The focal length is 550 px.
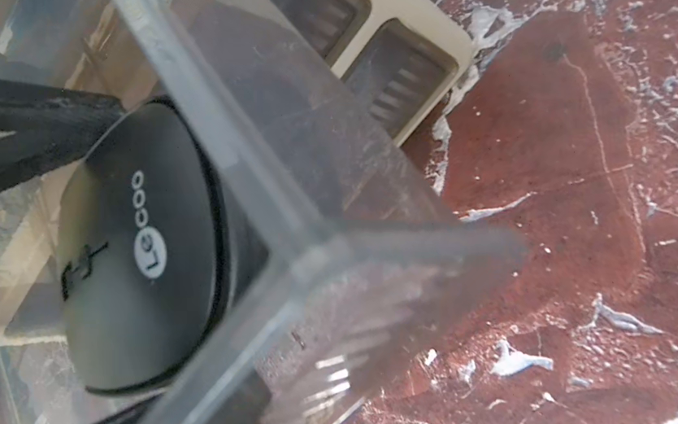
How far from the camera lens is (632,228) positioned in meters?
0.234

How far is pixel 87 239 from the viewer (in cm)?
12.3

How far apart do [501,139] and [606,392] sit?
0.341ft

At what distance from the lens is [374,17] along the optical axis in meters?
0.203

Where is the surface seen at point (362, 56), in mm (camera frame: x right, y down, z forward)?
(8, -59, 218)

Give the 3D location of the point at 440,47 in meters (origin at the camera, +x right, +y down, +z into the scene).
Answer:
(0.041, -0.065, 0.233)

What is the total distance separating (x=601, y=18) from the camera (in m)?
0.245

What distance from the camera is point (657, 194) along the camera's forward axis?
0.230 m

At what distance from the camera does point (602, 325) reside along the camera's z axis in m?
0.238

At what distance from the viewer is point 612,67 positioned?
242 millimetres

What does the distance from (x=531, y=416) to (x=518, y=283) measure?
5.0 cm

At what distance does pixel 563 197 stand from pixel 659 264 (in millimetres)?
41

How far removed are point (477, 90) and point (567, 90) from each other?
0.040m

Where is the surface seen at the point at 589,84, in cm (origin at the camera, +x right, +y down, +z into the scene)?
(10.4, -5.2, 24.6)

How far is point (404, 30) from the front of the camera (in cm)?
21.8

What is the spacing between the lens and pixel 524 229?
10.11 inches
